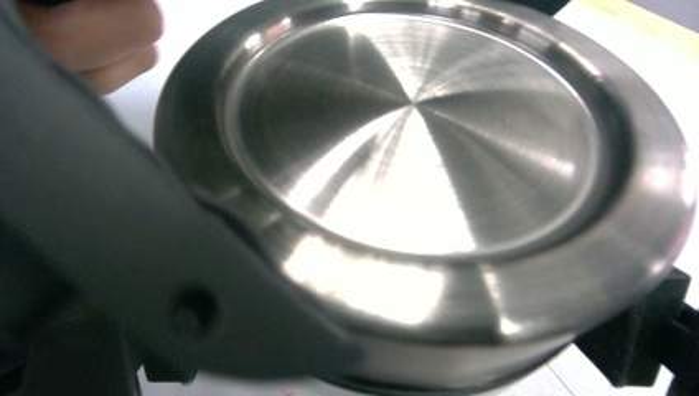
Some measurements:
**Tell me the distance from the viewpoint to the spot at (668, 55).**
31.8 cm.

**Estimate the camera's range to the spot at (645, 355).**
7.6 cm.

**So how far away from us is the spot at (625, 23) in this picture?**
37.1 cm.

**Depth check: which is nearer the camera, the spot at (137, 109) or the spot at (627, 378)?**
The spot at (627, 378).

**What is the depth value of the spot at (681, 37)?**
36.1 cm.

